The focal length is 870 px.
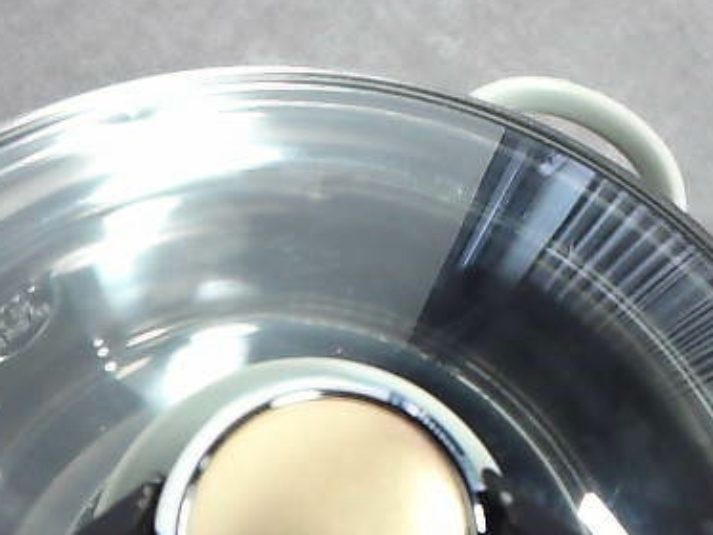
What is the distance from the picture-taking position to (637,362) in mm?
216

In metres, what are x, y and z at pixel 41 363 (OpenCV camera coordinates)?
(-0.080, 0.025, 0.217)

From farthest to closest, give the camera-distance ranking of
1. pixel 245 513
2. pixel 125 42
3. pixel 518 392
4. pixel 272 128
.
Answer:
pixel 125 42 > pixel 518 392 > pixel 272 128 > pixel 245 513

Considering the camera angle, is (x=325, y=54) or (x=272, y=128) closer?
(x=272, y=128)

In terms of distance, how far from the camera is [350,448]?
4.56 inches

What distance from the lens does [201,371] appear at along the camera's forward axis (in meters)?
0.243

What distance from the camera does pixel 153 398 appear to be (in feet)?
0.792

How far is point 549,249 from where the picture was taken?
0.223 meters

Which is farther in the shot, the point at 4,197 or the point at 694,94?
the point at 694,94

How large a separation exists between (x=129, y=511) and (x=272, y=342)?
13.6 centimetres

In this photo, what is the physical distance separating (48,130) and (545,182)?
12.0 cm

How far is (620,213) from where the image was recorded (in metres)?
0.217

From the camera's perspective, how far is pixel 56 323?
21.6 cm

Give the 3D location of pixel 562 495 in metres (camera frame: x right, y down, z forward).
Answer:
(0.057, 0.064, 0.241)

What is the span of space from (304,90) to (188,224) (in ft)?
0.147

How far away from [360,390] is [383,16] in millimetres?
321

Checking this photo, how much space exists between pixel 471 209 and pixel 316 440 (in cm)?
12.2

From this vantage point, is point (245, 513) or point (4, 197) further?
point (4, 197)

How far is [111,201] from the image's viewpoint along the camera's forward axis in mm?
212

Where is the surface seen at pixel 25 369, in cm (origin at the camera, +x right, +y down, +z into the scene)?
(-8.3, 2.6, 21.4)

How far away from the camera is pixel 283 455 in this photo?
0.377 ft

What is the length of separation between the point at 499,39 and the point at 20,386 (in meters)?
0.285

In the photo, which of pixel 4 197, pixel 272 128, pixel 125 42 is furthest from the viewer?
pixel 125 42
